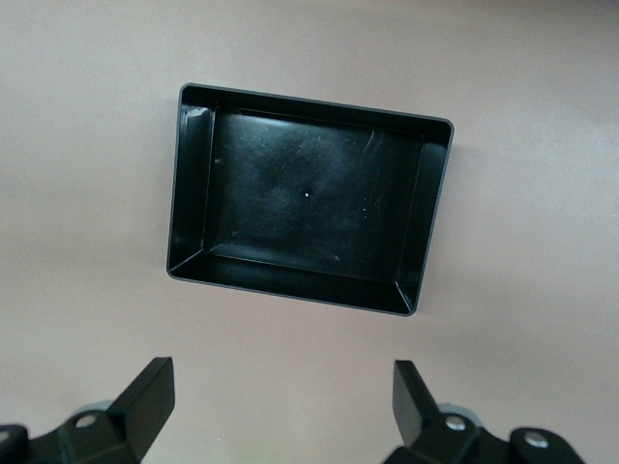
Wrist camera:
Report the depth value at point (x=570, y=320). No need to be exact.
About 547 mm.

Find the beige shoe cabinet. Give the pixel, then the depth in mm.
I can't tell, because I don't see any beige shoe cabinet.

How far off is point (x=507, y=157) from the black box at (x=309, y=105)? No need to be exact.
About 282 mm.

